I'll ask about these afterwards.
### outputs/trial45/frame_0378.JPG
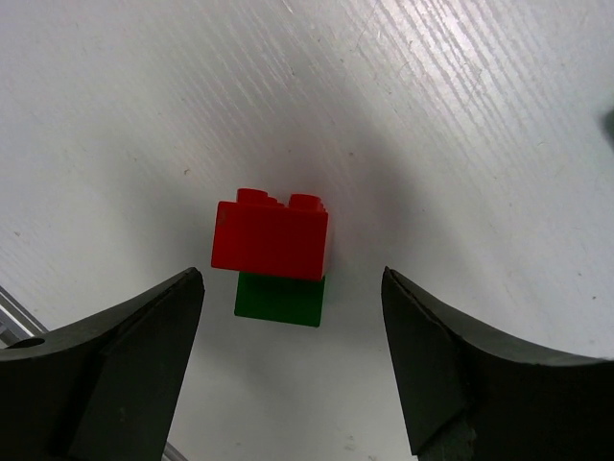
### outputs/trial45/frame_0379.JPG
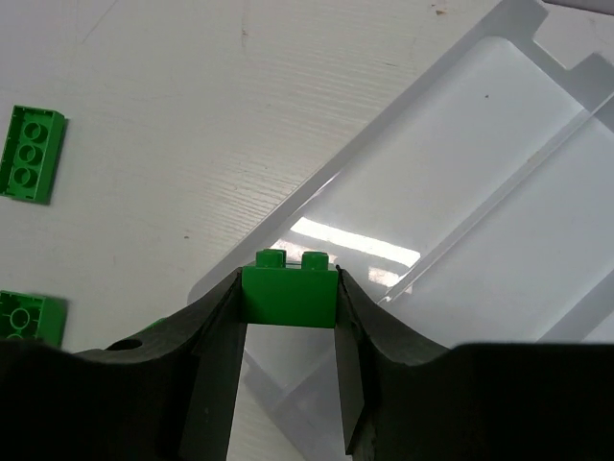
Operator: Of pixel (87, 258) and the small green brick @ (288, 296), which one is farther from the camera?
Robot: pixel (87, 258)
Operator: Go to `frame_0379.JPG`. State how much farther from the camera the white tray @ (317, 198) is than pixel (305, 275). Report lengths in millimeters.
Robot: ~111 millimetres
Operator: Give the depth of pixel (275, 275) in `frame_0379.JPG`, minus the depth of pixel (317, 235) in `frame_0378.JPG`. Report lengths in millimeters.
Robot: 26 millimetres
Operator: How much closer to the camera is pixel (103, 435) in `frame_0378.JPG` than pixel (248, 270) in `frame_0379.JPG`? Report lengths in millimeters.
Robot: 54 millimetres
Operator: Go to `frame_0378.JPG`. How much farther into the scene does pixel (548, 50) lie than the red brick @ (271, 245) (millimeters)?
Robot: ~23 millimetres
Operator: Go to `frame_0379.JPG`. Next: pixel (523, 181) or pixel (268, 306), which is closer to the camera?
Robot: pixel (268, 306)
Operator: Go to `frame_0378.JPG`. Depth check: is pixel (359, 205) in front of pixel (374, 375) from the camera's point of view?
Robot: yes
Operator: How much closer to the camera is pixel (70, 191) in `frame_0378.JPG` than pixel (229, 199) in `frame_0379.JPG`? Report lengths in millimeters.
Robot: 73 millimetres
